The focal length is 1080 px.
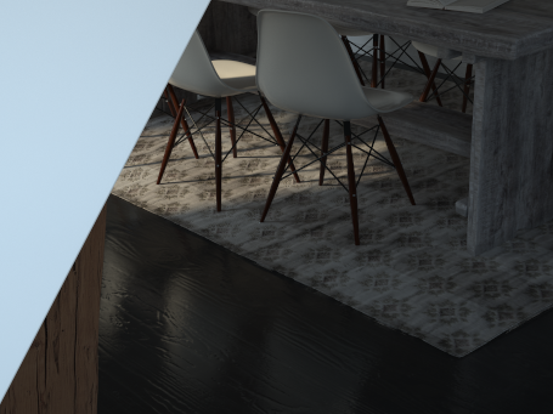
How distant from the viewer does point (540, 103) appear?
355cm

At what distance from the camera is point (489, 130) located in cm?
341

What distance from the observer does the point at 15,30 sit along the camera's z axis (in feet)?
1.98

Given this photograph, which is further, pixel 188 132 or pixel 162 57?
pixel 188 132

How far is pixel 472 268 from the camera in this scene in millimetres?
3477

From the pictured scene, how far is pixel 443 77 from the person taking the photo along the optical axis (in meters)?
5.35

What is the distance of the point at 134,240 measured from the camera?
3.77 metres

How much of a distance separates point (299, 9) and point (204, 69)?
0.40 m

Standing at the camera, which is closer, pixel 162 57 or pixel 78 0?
pixel 78 0

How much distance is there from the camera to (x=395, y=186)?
13.5ft

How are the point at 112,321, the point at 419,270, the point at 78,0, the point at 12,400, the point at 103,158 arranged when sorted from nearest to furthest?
the point at 78,0
the point at 103,158
the point at 12,400
the point at 112,321
the point at 419,270

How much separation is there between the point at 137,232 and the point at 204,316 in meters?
0.68

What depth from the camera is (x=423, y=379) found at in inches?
115

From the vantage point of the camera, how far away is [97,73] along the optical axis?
0.65 metres

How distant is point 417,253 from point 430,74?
1115mm

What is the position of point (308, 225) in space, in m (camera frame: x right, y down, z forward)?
(0.11, 0.07, 3.83)

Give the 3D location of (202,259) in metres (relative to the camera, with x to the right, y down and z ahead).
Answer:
(-0.25, 0.18, 3.62)

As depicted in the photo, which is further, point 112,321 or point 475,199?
point 475,199

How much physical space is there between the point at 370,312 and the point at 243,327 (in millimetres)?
376

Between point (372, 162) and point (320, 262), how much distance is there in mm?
922

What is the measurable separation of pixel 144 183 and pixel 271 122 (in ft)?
1.88

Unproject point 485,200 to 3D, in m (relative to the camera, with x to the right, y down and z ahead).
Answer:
(0.65, -0.02, 3.50)

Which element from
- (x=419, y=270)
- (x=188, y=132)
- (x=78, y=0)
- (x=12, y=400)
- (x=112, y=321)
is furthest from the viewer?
(x=188, y=132)
